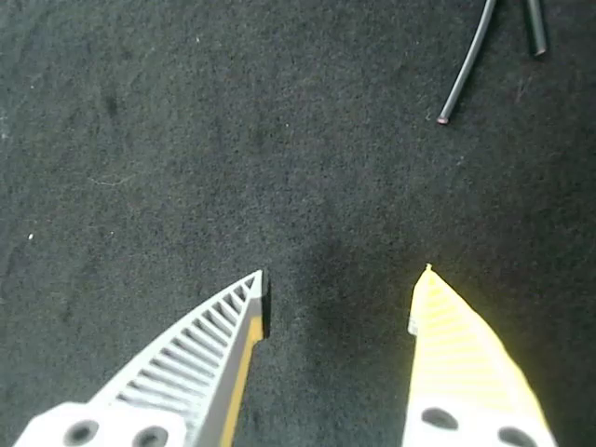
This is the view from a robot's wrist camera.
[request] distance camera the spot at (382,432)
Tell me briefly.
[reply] About 12.7 cm.
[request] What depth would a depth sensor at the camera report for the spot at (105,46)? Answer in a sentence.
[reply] It's roughly 16.8 cm from the lens.
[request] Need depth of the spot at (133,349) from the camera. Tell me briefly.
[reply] Roughly 15.4 cm.
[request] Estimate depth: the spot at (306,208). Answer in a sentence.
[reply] The spot at (306,208) sits about 13.9 cm away.
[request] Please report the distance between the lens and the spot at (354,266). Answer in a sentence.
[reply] It's 13.4 cm away.
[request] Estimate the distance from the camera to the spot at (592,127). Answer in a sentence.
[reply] It's roughly 11.8 cm from the lens.
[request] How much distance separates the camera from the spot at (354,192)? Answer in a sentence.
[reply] The depth is 13.6 cm.
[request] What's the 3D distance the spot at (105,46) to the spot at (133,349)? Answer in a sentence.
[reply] I'd say 11.8 cm.
